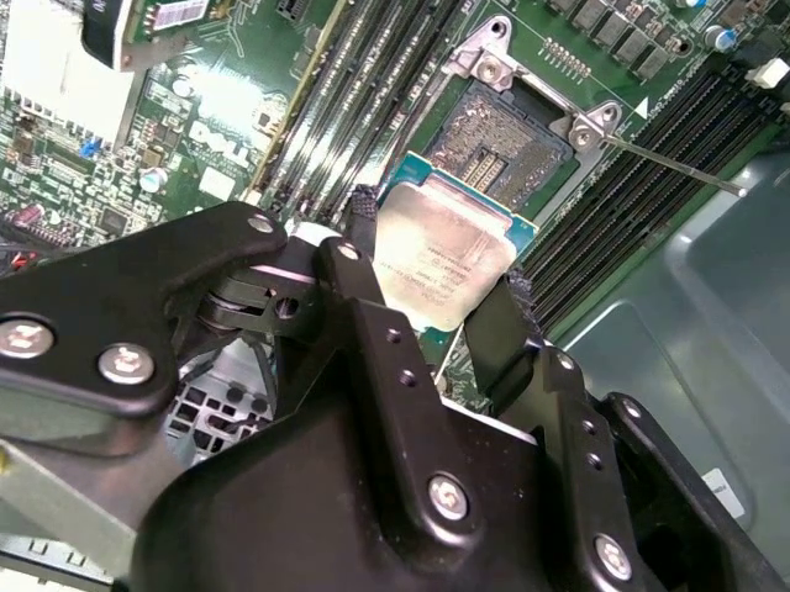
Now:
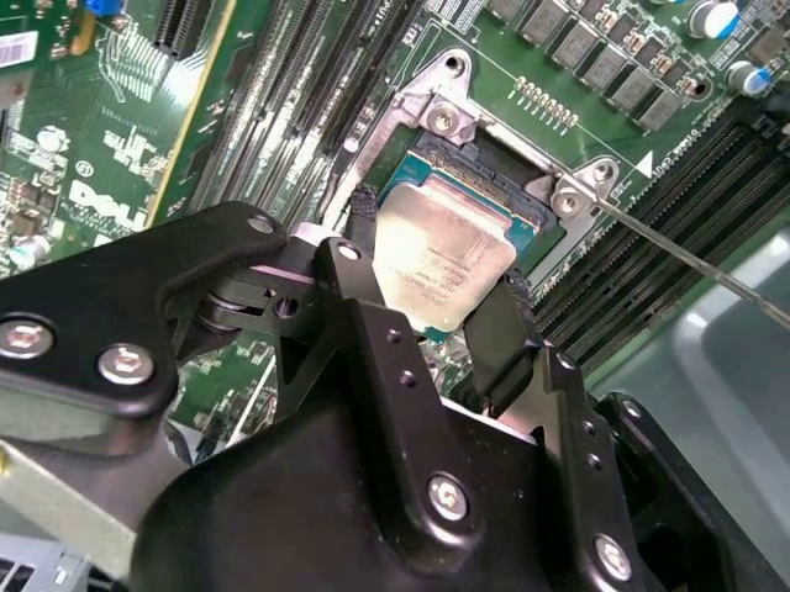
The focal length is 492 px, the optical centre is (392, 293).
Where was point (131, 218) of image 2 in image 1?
[236, 153]
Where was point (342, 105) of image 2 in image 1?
[412, 60]
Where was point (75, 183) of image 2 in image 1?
[195, 123]
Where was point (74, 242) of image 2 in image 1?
[187, 174]
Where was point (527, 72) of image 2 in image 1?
[553, 34]
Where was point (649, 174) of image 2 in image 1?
[645, 116]
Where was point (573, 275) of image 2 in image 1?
[585, 200]
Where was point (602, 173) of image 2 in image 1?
[609, 115]
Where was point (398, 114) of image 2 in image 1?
[453, 66]
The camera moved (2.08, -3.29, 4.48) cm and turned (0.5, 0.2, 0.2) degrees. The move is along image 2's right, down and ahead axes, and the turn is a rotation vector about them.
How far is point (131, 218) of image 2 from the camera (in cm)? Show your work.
Match in image 1: (236, 153)
Lens distortion: small
Corrected for the turn = (236, 153) rotated by (-0.5, -0.2, -0.2) degrees = (234, 158)
Parallax in x = 234 - 131 = 103 px
Pixels from centre = 234 - 392 = -158 px
Depth = (focal length * move right - pixels from centre * move ahead) / parallax = (492 * 2.08 - (-158) * 4.48) / 103 = (1023.36 - (-707.84)) / 103 = 1731.2 / 103 = 16.8 cm
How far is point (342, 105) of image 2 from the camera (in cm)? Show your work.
Match in image 1: (412, 60)
Lens distortion: small
Corrected for the turn = (412, 60) rotated by (-0.5, -0.2, -0.2) degrees = (409, 65)
Parallax in x = 409 - 342 = 67 px
Pixels from centre = 409 - 392 = 17 px
Depth = (focal length * move right - pixels from centre * move ahead) / parallax = (492 * 2.08 - 17 * 4.48) / 67 = (1023.36 - 76.16) / 67 = 947.2 / 67 = 14.1 cm
